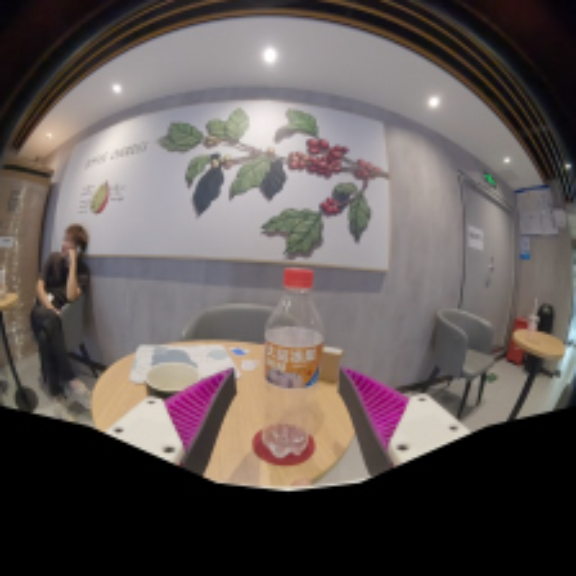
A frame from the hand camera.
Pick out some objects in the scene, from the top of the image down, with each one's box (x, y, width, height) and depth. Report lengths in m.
clear plastic bottle: [262, 267, 62, 191]; 0.193 m
gray chair: [180, 303, 93, 42]; 1.270 m
gray chair: [422, 309, 72, 110]; 1.084 m
round wooden table: [93, 342, 262, 144]; 0.224 m
white paper sheet: [131, 345, 111, 38]; 0.541 m
small wooden block: [319, 347, 26, 36]; 0.460 m
beige bowl: [147, 363, 51, 36]; 0.249 m
red round coaster: [252, 429, 64, 36]; 0.262 m

